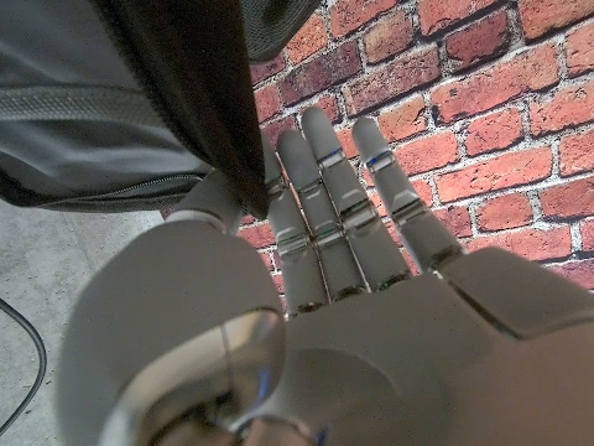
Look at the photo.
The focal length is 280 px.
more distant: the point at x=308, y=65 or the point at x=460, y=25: point at x=308, y=65
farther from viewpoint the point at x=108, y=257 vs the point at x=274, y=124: point at x=108, y=257
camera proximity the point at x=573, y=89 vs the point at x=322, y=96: point at x=573, y=89
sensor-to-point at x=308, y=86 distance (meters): 0.594
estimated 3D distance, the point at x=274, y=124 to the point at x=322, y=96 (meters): 0.133
